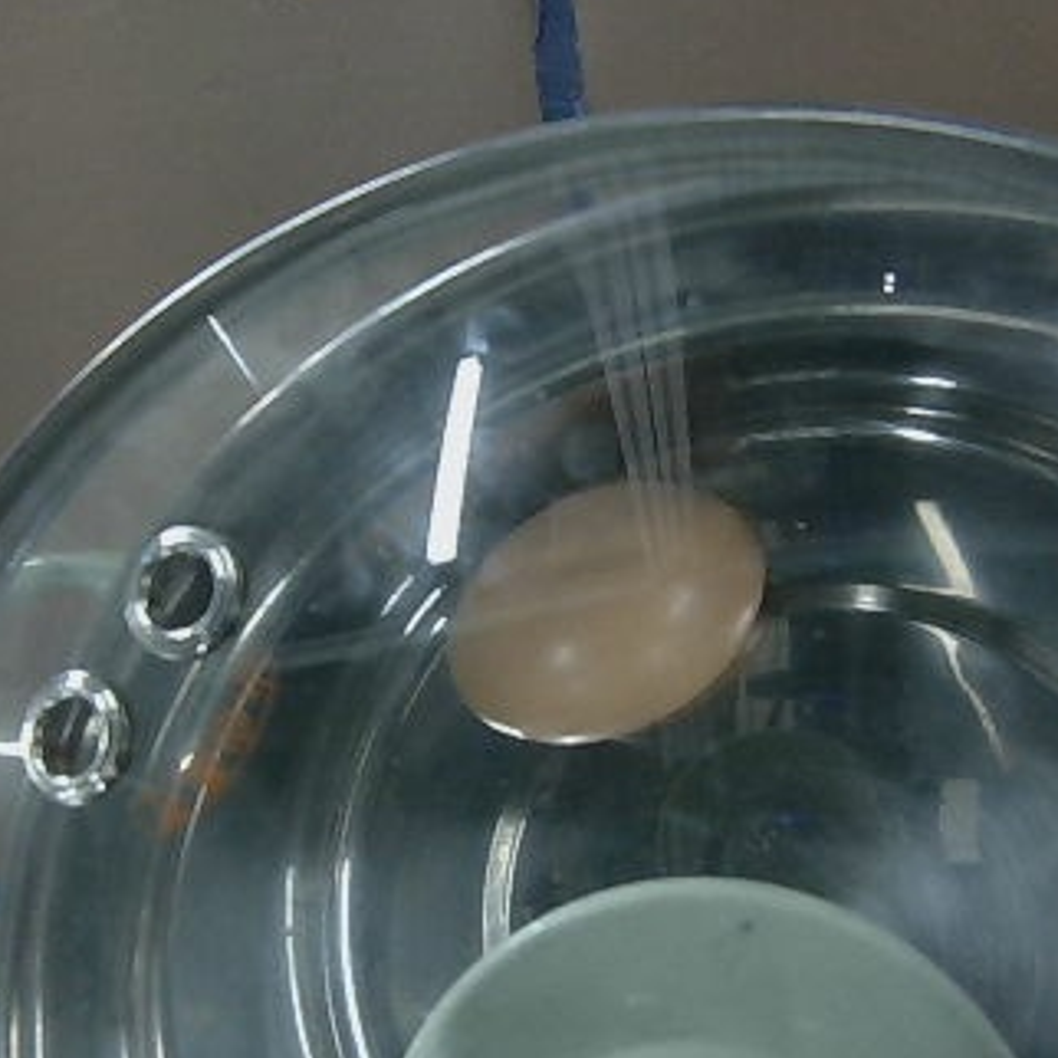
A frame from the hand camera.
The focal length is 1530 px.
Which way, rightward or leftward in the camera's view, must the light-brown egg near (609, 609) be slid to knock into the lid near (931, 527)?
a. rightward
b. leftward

a

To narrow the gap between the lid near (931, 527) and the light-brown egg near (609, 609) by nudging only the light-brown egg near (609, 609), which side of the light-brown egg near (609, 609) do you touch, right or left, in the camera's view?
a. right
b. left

b

